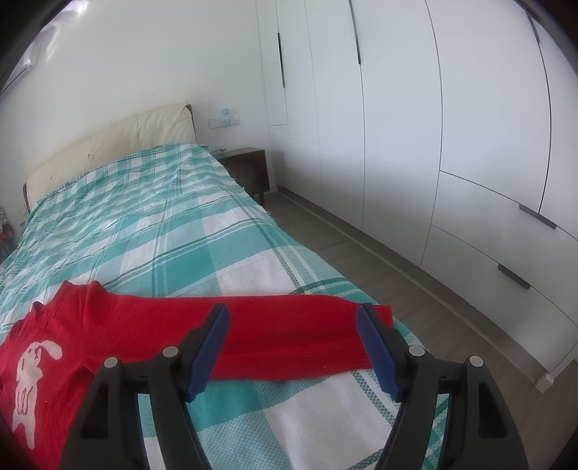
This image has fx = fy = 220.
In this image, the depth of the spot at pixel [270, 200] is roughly 184.7 cm.
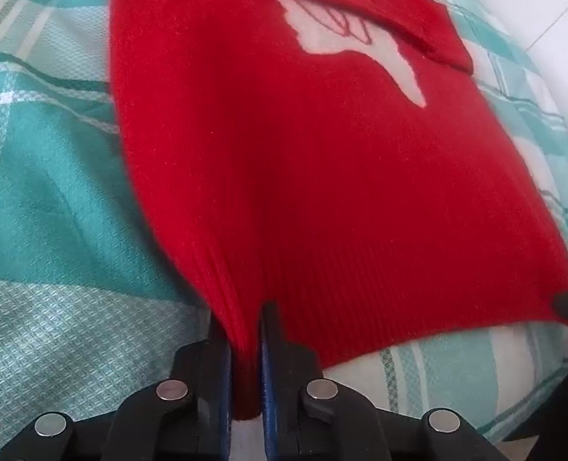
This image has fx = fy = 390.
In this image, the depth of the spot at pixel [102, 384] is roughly 9.5 cm.
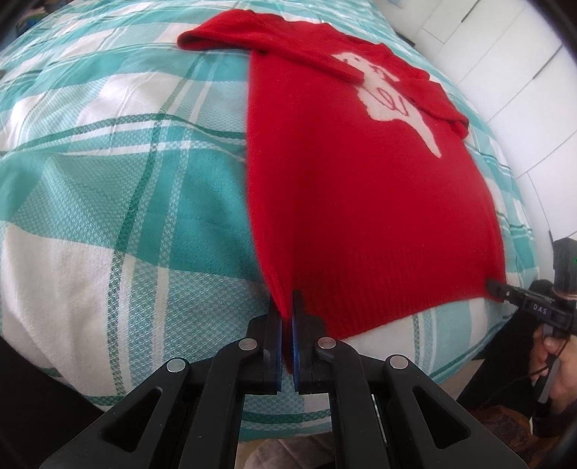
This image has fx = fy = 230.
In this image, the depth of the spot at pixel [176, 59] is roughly 16.8 cm.
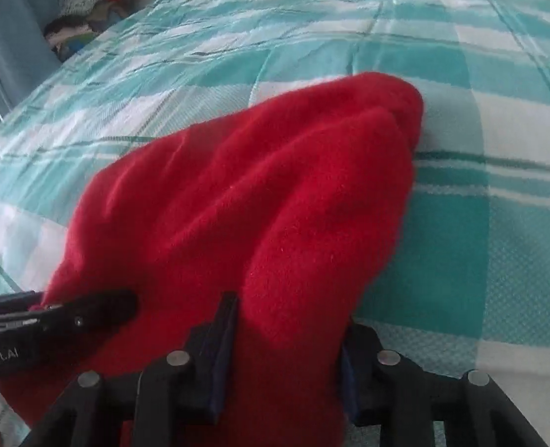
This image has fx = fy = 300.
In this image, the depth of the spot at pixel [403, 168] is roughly 12.0 cm.
